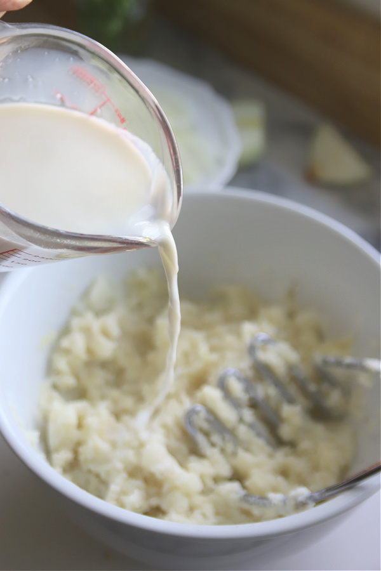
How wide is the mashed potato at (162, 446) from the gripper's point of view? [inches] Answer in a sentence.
Width-wise, the mashed potato at (162, 446) comes in at 6.7 inches.
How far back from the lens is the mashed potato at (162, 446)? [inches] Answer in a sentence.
From the viewpoint of this photo, the mashed potato at (162, 446) is 17.7 inches away.
